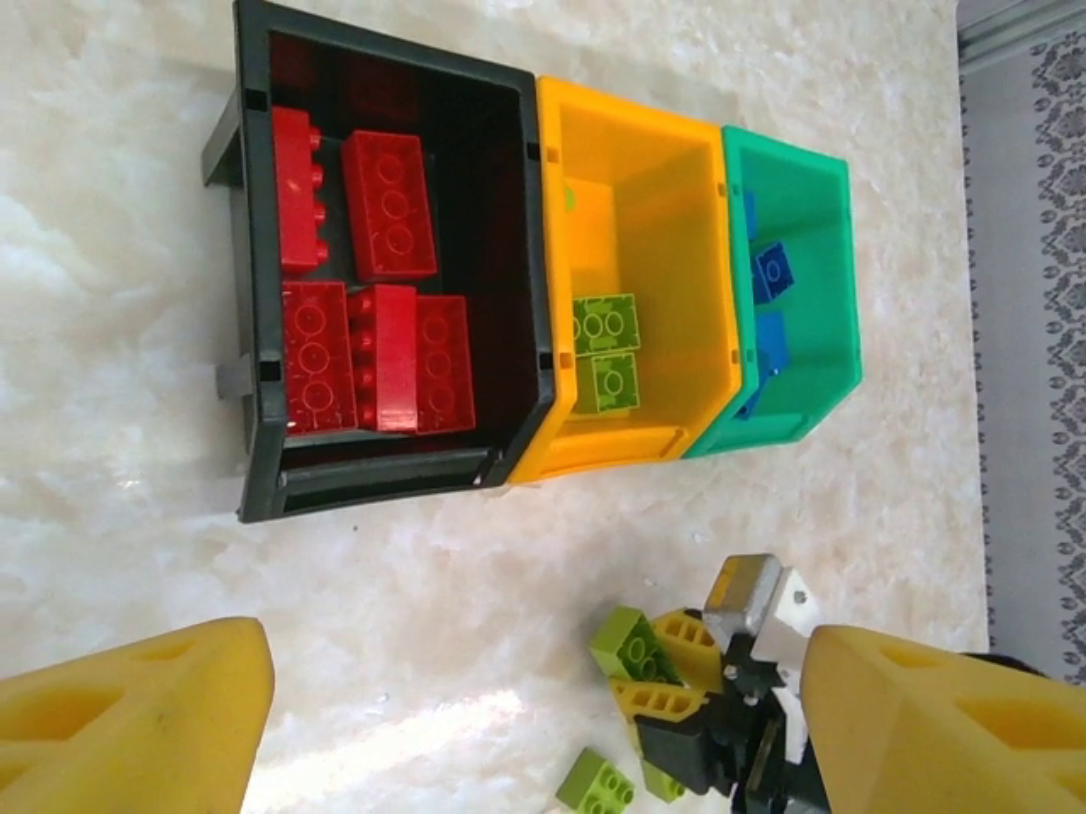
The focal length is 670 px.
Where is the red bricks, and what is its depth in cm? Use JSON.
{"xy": [382, 323], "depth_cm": 28.7}
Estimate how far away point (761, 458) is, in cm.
48.6
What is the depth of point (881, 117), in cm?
59.9
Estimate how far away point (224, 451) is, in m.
0.282
